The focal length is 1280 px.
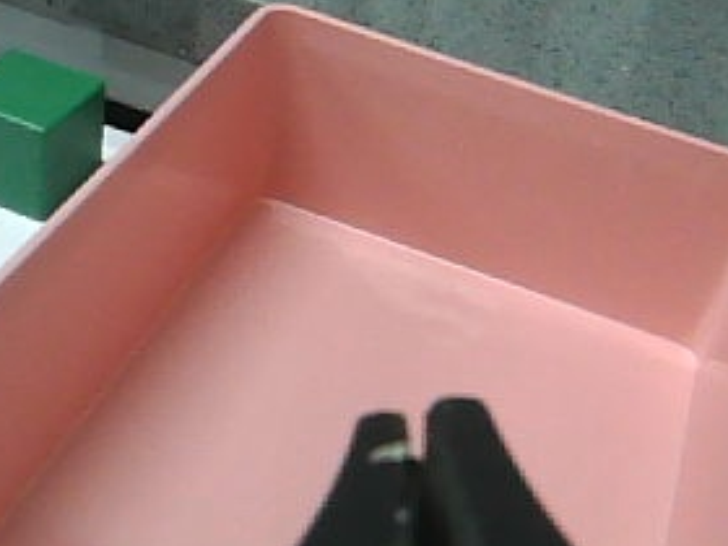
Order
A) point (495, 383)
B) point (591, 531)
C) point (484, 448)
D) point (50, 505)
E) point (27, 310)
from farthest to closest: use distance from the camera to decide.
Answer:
point (495, 383) → point (591, 531) → point (50, 505) → point (27, 310) → point (484, 448)

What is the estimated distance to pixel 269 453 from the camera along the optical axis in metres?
0.483

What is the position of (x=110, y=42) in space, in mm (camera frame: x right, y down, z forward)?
(-120, -109, 605)

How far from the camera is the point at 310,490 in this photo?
0.474 metres

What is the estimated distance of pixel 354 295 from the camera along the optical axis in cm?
56.1

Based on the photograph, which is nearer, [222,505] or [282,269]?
[222,505]

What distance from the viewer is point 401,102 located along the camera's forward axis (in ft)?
1.803

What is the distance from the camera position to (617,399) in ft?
1.778

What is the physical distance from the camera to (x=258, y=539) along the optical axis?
0.453m

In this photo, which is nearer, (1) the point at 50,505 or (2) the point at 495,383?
(1) the point at 50,505

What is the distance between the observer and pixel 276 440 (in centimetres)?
48.8

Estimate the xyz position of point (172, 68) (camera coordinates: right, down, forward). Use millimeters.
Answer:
(-90, -96, 603)

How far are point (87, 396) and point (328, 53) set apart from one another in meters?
0.177

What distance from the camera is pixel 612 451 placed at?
519mm

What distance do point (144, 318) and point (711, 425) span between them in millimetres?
221

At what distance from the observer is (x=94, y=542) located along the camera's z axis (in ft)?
1.446

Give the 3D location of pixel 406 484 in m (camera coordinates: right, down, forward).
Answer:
(0.003, 0.016, 0.098)

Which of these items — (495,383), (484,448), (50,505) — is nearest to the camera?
(484,448)

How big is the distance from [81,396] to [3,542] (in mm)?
59

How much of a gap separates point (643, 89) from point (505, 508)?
1.636 ft

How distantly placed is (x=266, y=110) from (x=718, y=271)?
8.23 inches

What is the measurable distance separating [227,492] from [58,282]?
99 millimetres

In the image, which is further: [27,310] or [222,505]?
[222,505]
